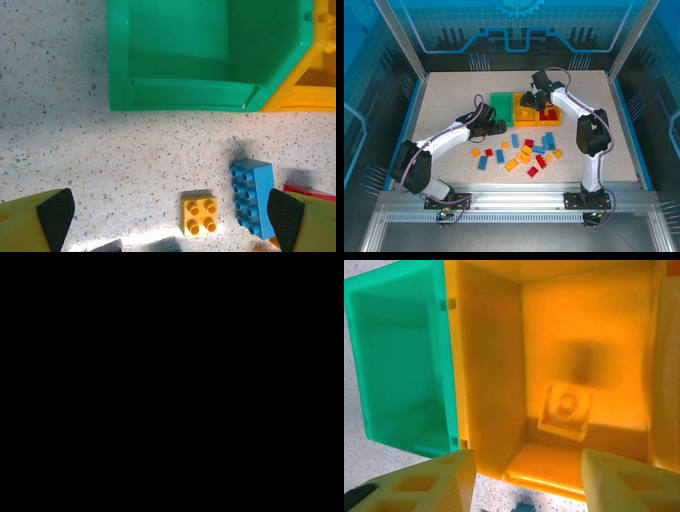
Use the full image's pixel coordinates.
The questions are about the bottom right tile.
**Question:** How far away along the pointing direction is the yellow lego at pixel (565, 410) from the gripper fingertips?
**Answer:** roughly 8.7 centimeters

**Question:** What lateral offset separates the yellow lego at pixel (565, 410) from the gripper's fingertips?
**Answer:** right 3.2 centimeters

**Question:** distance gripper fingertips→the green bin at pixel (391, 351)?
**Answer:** roughly 18.9 centimeters

